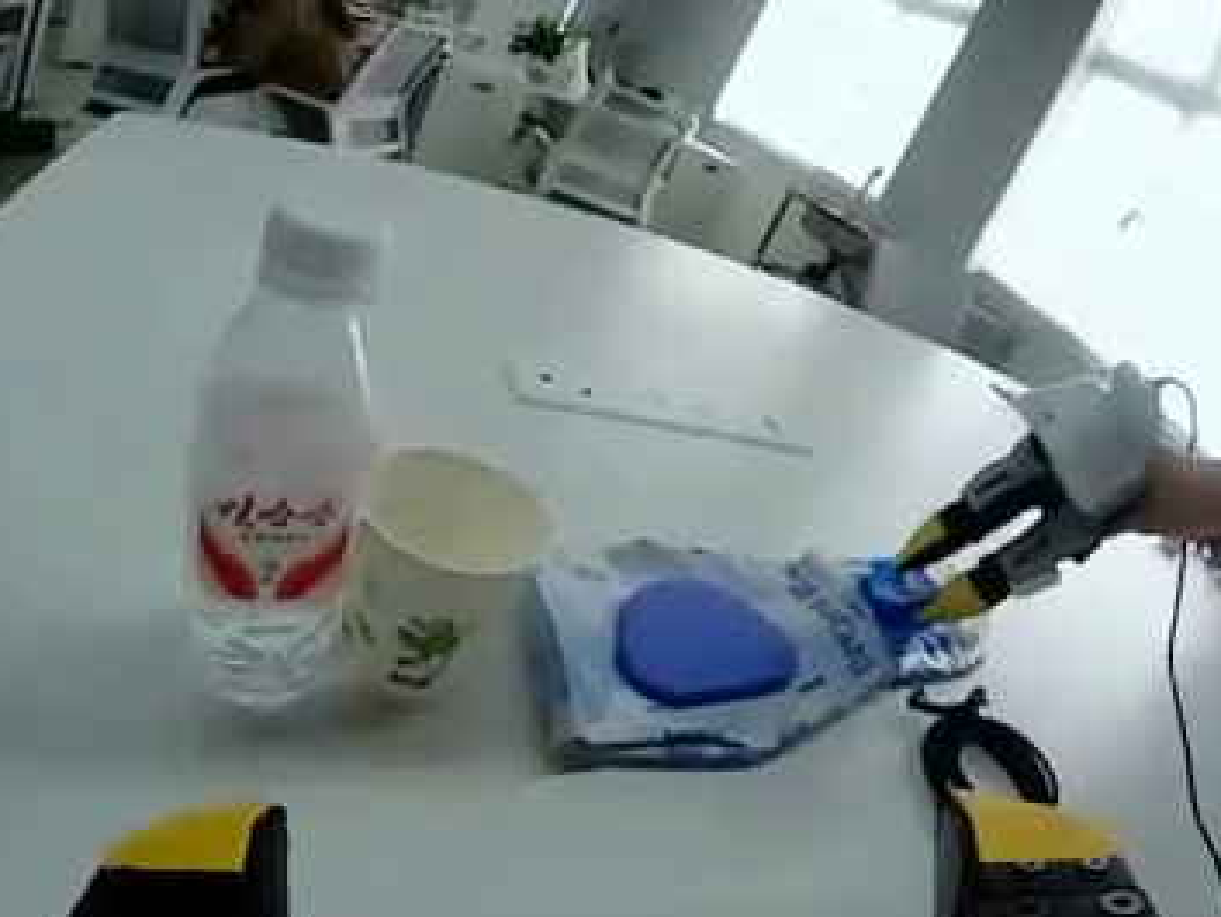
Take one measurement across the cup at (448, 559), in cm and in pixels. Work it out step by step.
Physical size ~ 9.2 cm
Edges: (417, 695), (471, 459)
Apparent size = sqrt((471 - 417)**2 + (695 - 459)**2) = 242 px
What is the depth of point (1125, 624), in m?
0.676
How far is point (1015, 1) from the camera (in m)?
2.326
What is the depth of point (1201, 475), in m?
0.320
